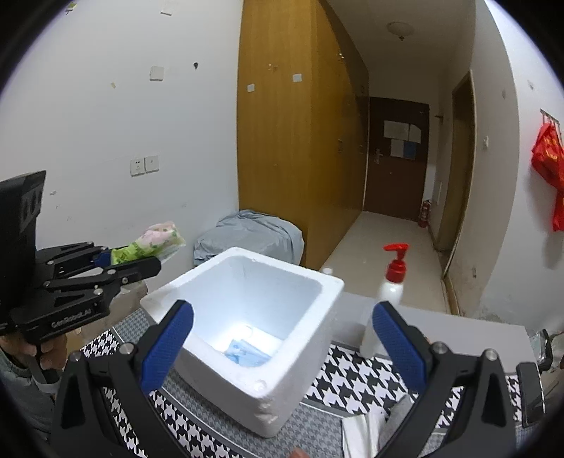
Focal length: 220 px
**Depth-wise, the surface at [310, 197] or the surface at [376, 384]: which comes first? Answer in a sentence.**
That's the surface at [376, 384].

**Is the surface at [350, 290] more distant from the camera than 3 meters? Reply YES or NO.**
NO

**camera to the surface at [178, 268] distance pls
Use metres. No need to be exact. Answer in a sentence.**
The camera is 1.3 meters from the surface at [178, 268].

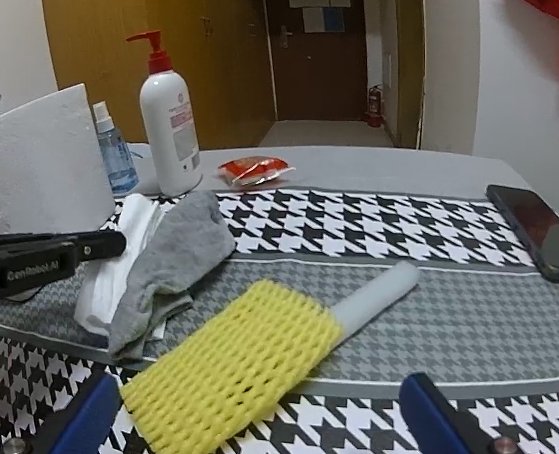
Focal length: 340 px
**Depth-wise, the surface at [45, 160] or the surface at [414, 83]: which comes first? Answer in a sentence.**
That's the surface at [45, 160].

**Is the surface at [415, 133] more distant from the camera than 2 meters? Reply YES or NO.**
YES

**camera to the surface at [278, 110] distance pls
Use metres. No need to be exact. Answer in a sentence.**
The camera is 3.8 meters from the surface at [278, 110].

